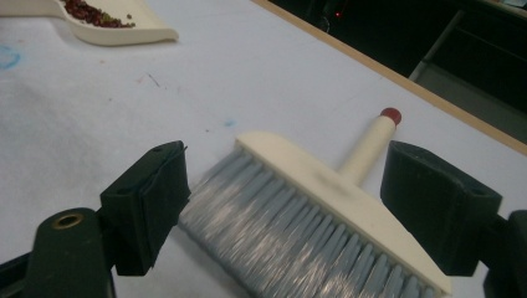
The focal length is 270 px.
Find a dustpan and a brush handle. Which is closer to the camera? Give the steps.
Dustpan: at (151, 30), depth ≈ 29.0 cm
Brush handle: at (374, 140), depth ≈ 24.0 cm
Comparison: 24.0 < 29.0
Closer to the camera: brush handle
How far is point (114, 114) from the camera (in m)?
0.21
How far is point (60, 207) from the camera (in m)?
0.15
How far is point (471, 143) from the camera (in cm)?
32.1
